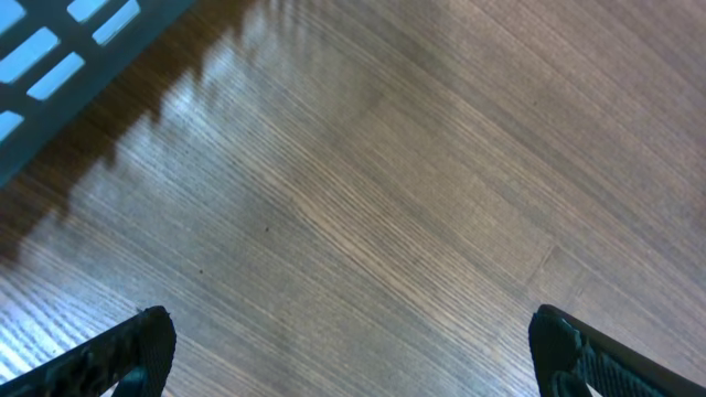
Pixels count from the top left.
How far does the hand have to reach forward to get level with the basket at (44, 55) (m)?
=> 0.083 m
Left of the end effector or right of it, where's the basket at (44, 55)?
=> left
